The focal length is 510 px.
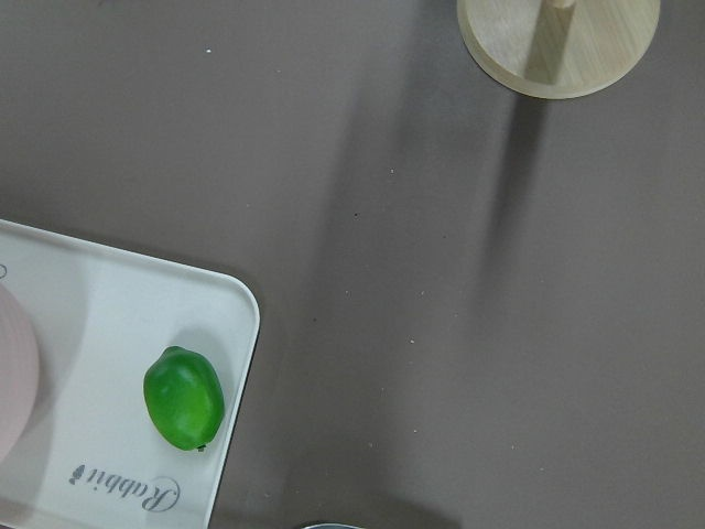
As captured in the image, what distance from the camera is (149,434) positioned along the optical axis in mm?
388

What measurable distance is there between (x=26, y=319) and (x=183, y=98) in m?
0.206

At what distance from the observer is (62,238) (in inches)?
16.15

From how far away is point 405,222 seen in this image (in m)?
0.390

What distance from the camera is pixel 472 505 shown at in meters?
0.364

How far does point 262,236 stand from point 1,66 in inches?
10.89

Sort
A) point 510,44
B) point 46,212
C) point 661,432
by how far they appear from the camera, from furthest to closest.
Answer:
1. point 46,212
2. point 510,44
3. point 661,432

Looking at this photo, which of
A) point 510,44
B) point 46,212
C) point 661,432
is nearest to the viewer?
point 661,432

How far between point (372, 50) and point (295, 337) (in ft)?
0.772

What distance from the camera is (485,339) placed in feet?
1.231

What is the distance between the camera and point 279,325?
390 mm

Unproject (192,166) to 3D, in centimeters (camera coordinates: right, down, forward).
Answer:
(-13.0, -7.7, 41.0)

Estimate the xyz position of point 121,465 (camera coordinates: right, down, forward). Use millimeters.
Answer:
(-177, 155, 388)

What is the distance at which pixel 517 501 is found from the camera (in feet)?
1.186

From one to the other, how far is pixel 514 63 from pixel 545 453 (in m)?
0.289

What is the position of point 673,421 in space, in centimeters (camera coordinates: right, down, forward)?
(22.5, 11.2, 35.8)

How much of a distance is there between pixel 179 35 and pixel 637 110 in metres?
0.368

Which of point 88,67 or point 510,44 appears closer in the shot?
point 510,44

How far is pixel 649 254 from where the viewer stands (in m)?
0.371

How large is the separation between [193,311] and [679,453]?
0.367 metres

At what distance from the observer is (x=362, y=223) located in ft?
1.288

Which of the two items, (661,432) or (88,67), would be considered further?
(88,67)
